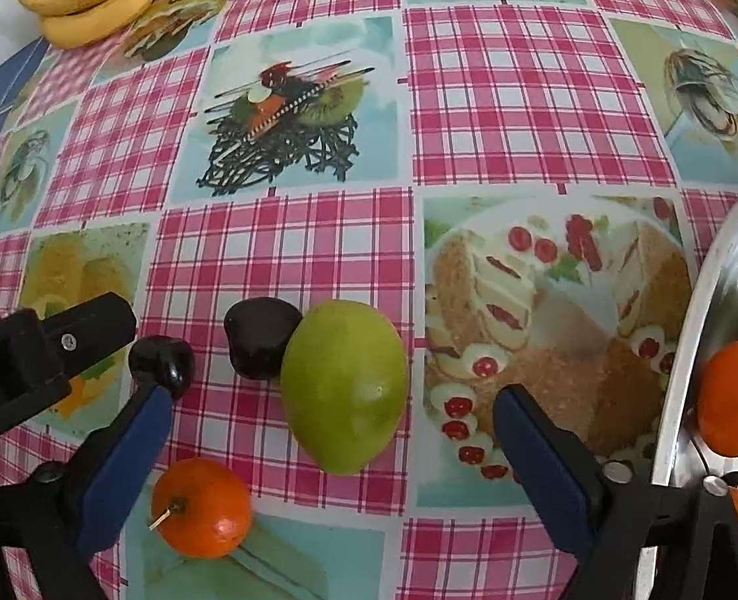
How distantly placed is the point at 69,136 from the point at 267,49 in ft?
0.555

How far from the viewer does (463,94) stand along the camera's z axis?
0.169 meters

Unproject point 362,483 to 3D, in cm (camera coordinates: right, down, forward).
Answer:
(-0.1, 6.5, 13.3)

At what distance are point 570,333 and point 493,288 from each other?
3.4cm

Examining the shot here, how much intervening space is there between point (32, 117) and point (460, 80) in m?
0.374

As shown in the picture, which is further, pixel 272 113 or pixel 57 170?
pixel 57 170

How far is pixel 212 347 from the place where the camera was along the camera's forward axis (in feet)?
0.515

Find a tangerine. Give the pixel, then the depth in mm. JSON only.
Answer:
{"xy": [202, 507], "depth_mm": 111}

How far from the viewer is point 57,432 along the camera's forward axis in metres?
0.158

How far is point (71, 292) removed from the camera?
180 millimetres

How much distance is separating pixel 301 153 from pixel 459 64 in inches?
3.62

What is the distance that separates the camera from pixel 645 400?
0.400 ft

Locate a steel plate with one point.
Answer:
(727, 249)

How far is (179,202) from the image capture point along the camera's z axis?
0.181 m

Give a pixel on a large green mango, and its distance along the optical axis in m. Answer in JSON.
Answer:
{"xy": [345, 384], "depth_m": 0.111}

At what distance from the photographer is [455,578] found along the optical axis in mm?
116

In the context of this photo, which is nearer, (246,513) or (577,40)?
(246,513)

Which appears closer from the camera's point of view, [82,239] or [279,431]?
[279,431]

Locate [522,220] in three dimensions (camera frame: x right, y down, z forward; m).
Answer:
(0.060, -0.030, 0.148)

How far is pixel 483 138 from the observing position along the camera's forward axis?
0.161 meters
